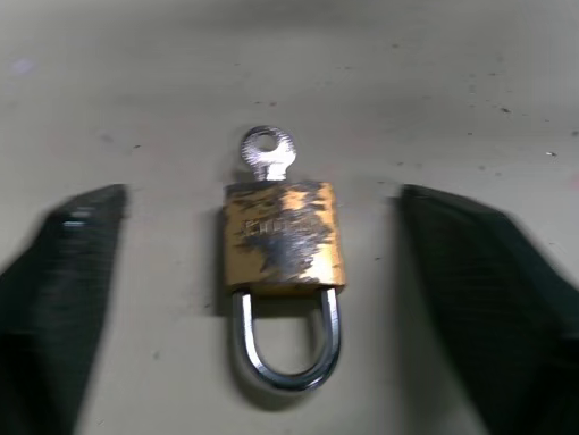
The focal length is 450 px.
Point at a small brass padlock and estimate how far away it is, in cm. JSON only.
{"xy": [283, 237], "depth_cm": 8.6}
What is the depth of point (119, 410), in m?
0.078
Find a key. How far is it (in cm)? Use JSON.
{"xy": [267, 151], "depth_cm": 10.4}
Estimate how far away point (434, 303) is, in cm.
8.4
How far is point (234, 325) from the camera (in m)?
0.085
